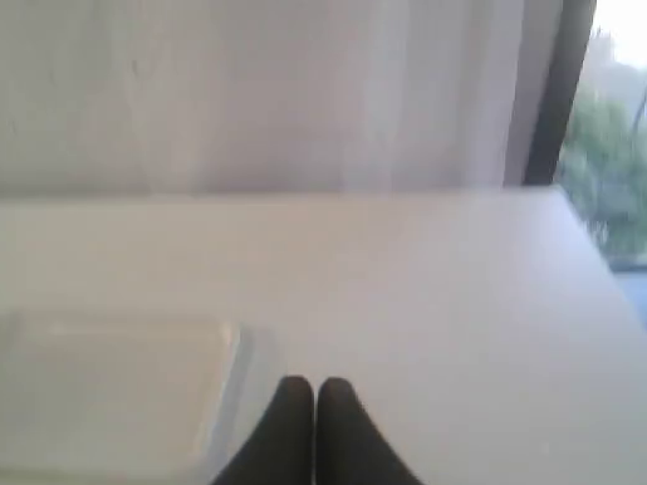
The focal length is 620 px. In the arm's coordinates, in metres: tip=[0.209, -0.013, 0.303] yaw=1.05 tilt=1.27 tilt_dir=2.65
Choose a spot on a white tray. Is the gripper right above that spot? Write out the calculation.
White tray: at (94, 390)
Spot straight below the gripper: below the picture
Error right in the picture ≈ -0.197 m
Error up in the picture ≈ 0.277 m
Picture right, in the arm's axes = (cos(yaw), sin(yaw)) = (cos(1.05), sin(1.05)) = (0.498, 0.867)
Picture up, in the arm's axes = (-sin(yaw), cos(yaw)) = (-0.867, 0.498)
Move = error right · picture right + error up · picture up = -0.197 · (0.498, 0.867) + 0.277 · (-0.867, 0.498) = (-0.338, -0.033) m
Target = tip + move = (0.209, -0.013) + (-0.338, -0.033) = (-0.129, -0.046) m
Length of the move = √((-0.338)² + (-0.033)²) = 0.340 m
Lined up (within 0.02 m)? 0.340 ≥ 0.02, so no
